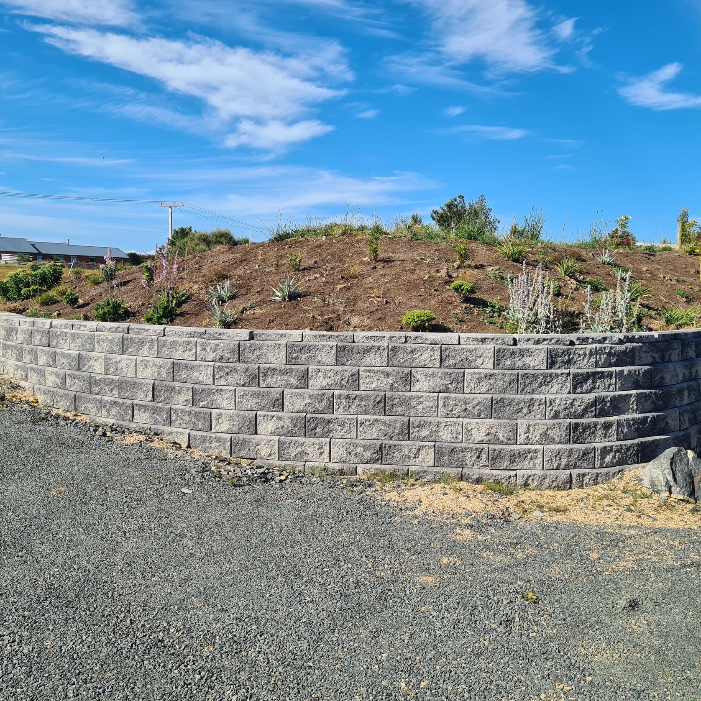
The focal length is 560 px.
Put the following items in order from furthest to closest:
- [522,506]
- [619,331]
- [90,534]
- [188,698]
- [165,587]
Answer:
[619,331] > [522,506] > [90,534] > [165,587] > [188,698]

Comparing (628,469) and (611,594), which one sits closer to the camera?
(611,594)

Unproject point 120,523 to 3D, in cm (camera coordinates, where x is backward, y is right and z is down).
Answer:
(-507, -210, 157)

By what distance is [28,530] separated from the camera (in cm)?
493

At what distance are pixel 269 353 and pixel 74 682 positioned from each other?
3.99 metres

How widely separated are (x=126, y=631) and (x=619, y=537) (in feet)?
13.9

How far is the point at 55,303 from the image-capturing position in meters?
11.1

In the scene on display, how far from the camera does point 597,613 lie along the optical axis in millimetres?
3771

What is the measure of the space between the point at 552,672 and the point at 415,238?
8.41m

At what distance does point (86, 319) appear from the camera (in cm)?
945

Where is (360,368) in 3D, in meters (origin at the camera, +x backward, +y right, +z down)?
(-6.28, 0.11, 0.21)

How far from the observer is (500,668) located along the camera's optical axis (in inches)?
123

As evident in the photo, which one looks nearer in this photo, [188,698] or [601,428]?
[188,698]

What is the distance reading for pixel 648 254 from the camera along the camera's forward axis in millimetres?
13117

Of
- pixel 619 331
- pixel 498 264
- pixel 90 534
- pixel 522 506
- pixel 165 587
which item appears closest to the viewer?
pixel 165 587

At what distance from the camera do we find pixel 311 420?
20.9 ft

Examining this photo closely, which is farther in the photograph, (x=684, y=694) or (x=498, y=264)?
(x=498, y=264)

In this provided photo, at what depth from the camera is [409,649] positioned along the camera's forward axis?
128 inches

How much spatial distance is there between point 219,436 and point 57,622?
11.0ft

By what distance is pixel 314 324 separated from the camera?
748 centimetres

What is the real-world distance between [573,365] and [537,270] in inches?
65.7

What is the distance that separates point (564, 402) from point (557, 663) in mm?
3449

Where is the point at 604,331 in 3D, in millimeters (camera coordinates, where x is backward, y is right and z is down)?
(-7219, 3292, -252)
